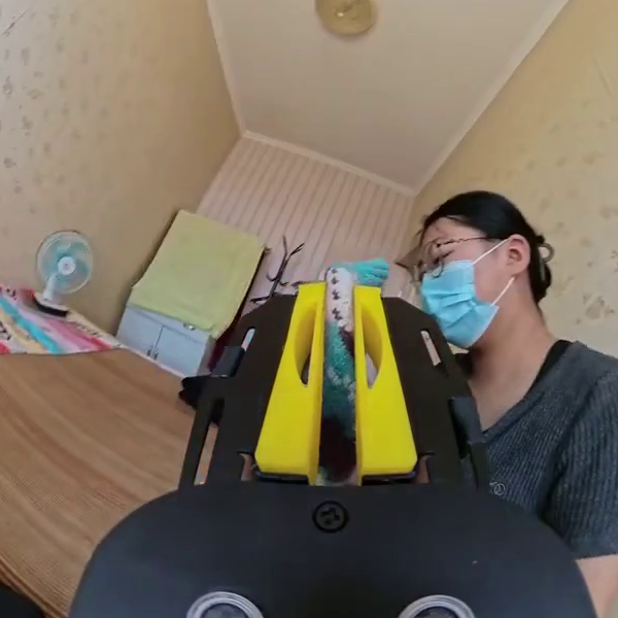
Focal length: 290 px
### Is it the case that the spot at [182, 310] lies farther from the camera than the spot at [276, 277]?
Nope

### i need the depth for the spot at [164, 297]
3.07 m

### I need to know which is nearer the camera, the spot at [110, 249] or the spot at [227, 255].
The spot at [110, 249]

